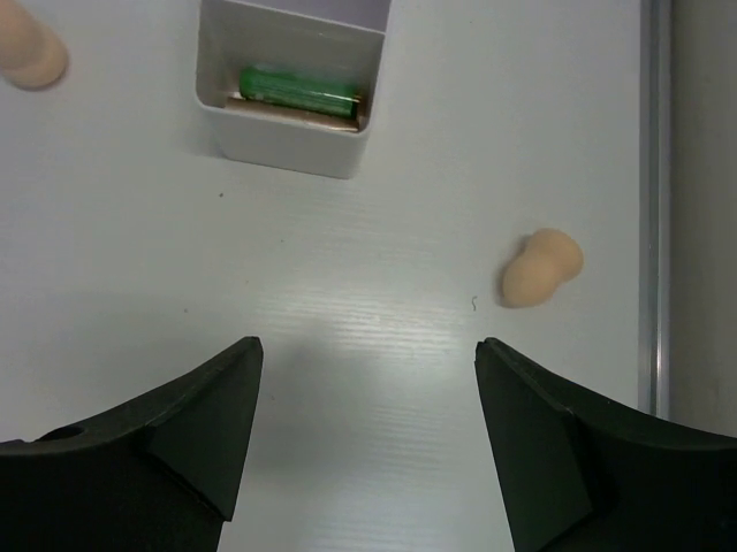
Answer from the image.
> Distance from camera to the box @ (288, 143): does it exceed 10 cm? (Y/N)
Y.
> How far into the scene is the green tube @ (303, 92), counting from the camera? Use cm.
26.8 cm.
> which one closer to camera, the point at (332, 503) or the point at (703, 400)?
The point at (332, 503).
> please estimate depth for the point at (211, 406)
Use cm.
10.2 cm.
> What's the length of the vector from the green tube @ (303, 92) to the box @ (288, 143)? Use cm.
3.5 cm.
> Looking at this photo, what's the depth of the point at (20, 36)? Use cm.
25.6 cm.
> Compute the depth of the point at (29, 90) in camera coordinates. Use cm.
28.6 cm.
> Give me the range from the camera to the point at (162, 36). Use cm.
30.3 cm.
